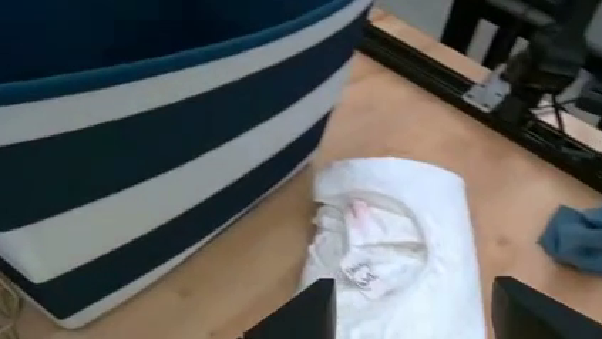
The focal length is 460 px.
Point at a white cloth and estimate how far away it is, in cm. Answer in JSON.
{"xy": [399, 265], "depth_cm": 45.1}
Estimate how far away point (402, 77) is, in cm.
80.3
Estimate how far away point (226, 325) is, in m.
0.43
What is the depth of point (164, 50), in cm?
56.6
